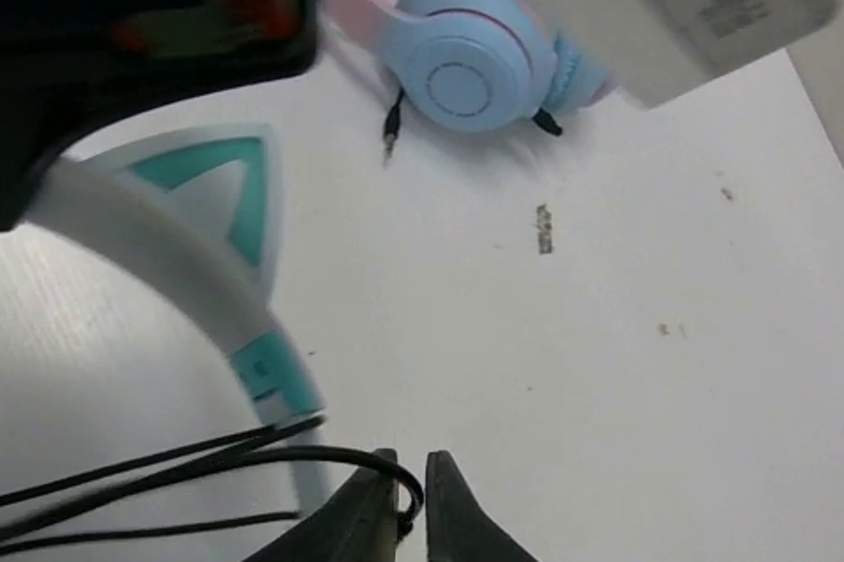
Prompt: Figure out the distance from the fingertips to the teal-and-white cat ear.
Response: around 4 in

